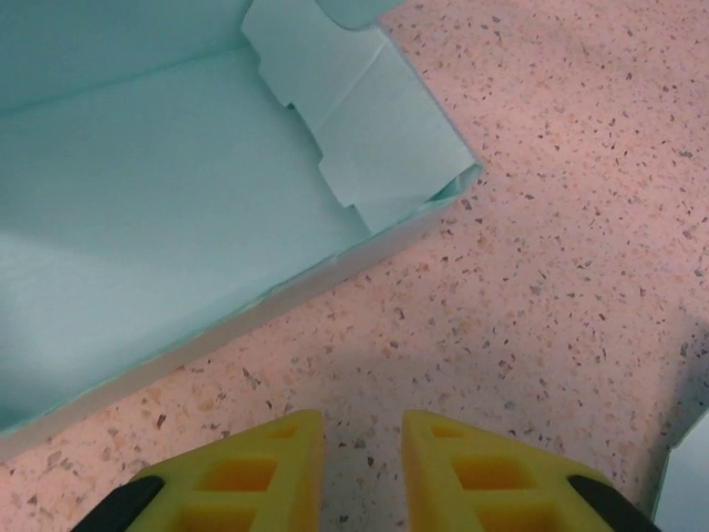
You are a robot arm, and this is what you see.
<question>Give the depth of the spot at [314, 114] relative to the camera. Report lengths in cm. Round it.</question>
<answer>It's roughly 15 cm from the lens.</answer>
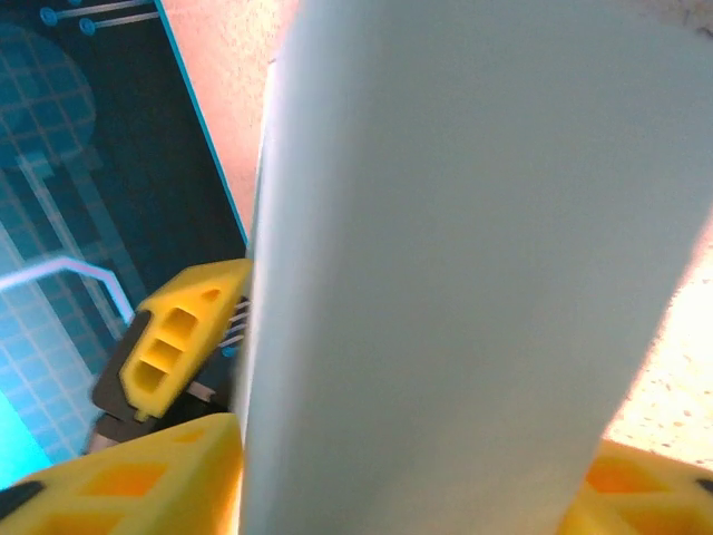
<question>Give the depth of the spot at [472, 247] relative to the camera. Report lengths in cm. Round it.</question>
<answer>It's roughly 6 cm from the lens.</answer>
